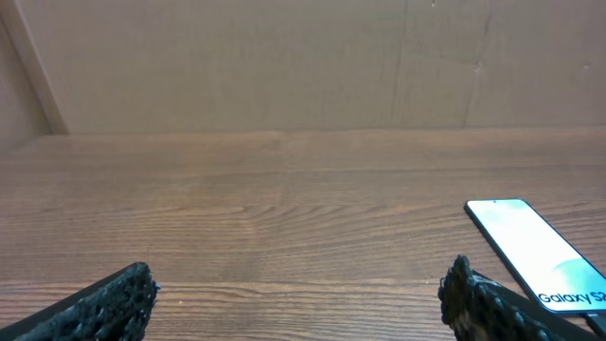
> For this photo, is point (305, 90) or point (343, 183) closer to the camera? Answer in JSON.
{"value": "point (343, 183)"}
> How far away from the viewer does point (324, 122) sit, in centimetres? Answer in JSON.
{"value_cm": 61.9}
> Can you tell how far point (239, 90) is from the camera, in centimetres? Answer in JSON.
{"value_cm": 58.9}
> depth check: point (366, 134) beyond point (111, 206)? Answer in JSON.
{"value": true}
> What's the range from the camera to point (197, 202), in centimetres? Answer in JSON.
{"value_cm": 41.8}
